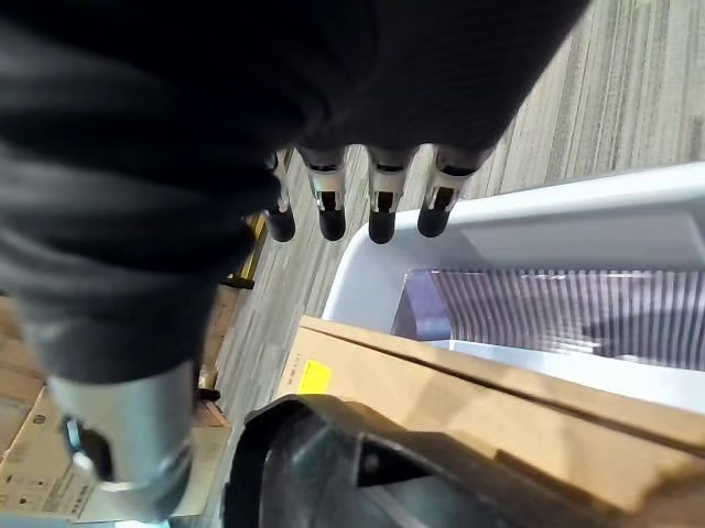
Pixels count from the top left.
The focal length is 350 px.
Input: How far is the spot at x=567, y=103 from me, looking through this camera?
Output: About 708 mm.
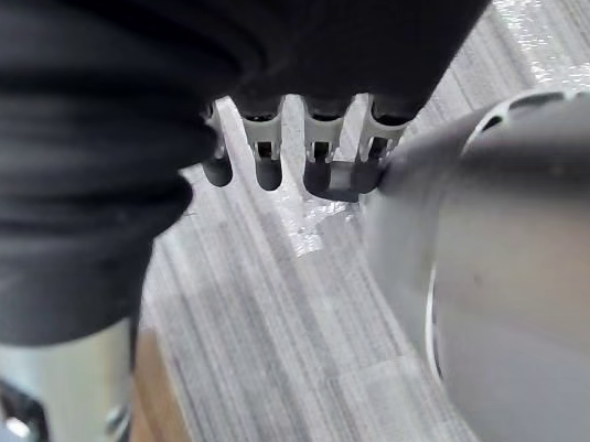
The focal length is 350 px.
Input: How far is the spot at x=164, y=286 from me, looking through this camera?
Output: About 794 mm.
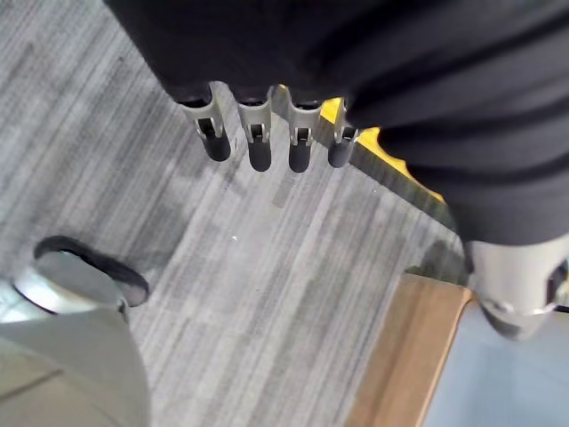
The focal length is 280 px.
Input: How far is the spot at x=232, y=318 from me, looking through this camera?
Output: About 624 mm.
